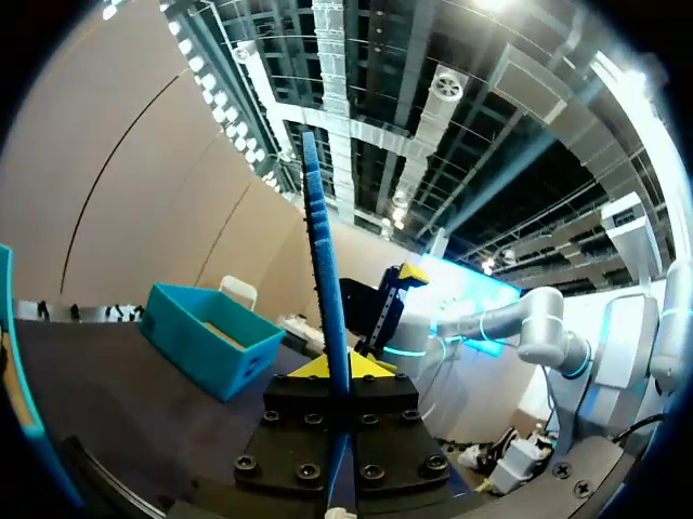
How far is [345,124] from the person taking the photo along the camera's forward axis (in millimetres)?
4818

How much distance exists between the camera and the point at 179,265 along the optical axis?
5.838ft

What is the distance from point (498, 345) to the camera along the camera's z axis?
1602 mm

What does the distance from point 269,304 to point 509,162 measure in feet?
17.38

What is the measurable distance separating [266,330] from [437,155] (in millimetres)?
6023

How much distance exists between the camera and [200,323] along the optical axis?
40.1 centimetres

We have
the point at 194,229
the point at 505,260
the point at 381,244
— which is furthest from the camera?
the point at 505,260

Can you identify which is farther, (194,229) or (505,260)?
(505,260)

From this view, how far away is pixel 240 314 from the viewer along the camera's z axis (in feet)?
2.47

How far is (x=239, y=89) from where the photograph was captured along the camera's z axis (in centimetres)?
439.4

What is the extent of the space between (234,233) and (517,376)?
3.71m

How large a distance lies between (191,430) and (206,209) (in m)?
2.10

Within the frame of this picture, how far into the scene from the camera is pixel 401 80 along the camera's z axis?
3.65 meters

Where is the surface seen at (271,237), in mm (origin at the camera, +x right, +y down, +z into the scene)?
(-894, -337, 2688)

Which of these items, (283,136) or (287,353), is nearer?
(287,353)

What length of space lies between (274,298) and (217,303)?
6.303 ft

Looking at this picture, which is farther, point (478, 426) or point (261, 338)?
point (478, 426)

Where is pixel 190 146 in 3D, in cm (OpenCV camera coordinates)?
(-123.9, -95.1, 134.5)

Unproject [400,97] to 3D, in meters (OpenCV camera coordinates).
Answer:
(1.209, -3.639, 3.905)

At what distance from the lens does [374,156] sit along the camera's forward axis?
600.9 centimetres

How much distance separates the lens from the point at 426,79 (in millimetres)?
3353

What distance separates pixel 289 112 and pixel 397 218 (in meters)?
4.80

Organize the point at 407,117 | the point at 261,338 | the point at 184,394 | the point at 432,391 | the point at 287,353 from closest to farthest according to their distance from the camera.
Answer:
the point at 184,394
the point at 261,338
the point at 287,353
the point at 432,391
the point at 407,117
